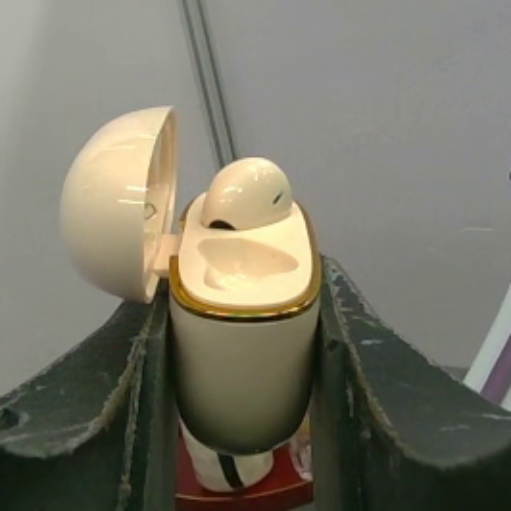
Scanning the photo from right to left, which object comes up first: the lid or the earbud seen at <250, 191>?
The earbud.

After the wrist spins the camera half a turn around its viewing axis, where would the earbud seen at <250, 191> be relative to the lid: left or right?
Left.

